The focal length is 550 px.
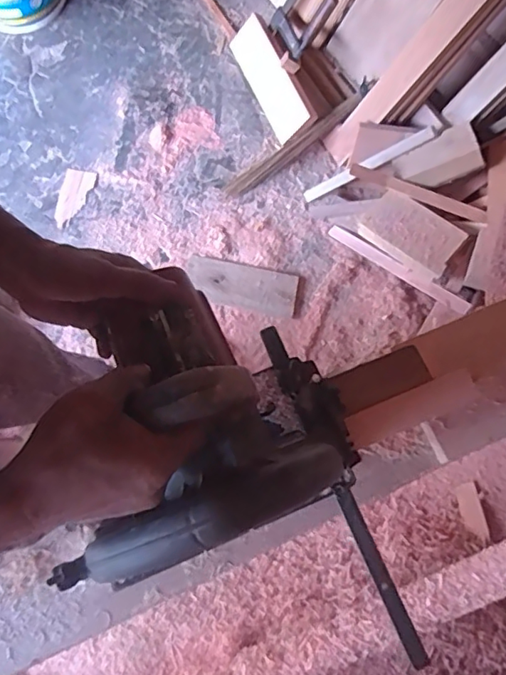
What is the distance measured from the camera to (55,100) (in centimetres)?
143.1

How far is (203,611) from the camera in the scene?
1075 millimetres

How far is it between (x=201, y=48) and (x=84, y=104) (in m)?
0.359

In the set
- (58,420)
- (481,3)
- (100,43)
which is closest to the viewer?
(58,420)

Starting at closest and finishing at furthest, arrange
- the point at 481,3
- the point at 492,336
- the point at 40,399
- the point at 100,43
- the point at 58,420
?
the point at 58,420
the point at 492,336
the point at 40,399
the point at 481,3
the point at 100,43

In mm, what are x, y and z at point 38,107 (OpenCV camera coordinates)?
(-585, -629, 1428)

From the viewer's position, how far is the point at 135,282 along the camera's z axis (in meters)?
0.437

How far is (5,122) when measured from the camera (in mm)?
1409

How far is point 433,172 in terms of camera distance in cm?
125.2

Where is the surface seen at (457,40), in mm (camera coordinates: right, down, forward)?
(440, -642, 1176)

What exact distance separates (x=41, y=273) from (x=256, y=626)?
845 millimetres

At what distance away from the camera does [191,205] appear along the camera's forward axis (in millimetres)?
1391

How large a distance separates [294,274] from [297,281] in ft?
0.060

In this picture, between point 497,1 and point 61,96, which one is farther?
point 61,96

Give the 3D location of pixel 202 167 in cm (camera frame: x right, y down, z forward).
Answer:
(-13.4, -44.9, 141.6)

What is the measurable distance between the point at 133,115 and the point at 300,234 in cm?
55.8

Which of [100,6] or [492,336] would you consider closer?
[492,336]

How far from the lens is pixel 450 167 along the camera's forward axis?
123.0 cm

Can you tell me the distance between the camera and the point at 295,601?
3.431ft

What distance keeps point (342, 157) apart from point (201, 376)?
1.204 m

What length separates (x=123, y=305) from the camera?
443mm

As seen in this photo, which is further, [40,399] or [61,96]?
[61,96]

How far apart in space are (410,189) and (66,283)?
1.006 metres
